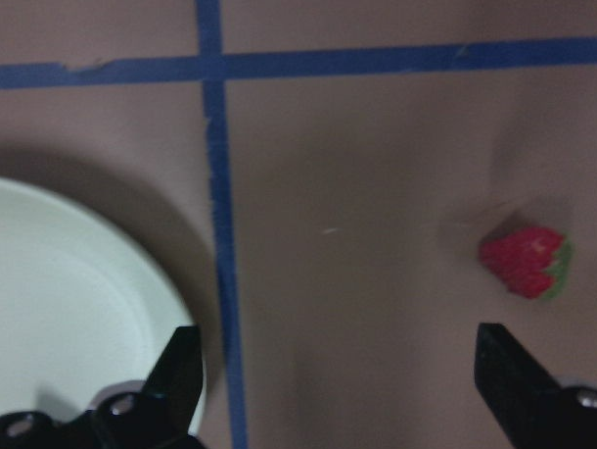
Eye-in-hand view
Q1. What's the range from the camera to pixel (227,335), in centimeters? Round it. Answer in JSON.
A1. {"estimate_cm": 21}

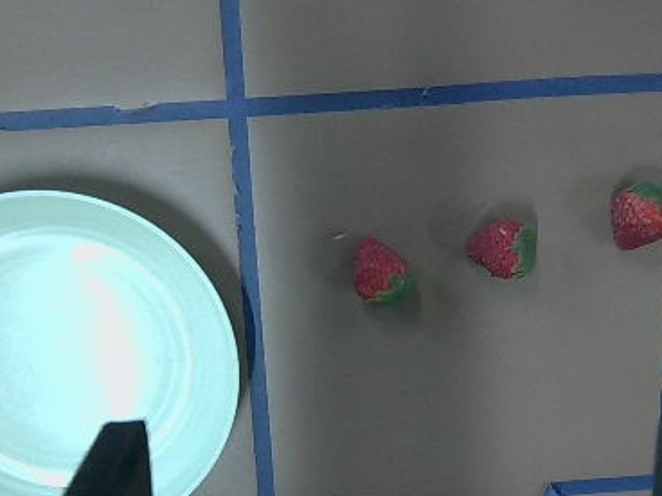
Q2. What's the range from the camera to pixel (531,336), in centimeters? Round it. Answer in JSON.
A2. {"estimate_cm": 48}

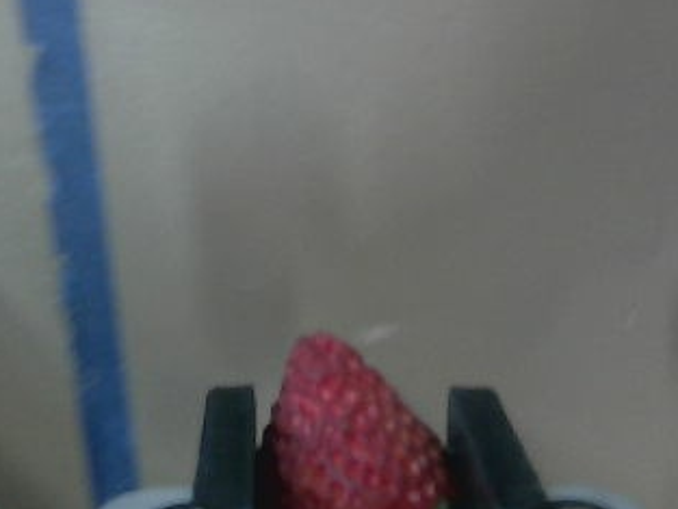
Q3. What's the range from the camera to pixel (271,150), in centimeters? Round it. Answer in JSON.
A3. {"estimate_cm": 17}

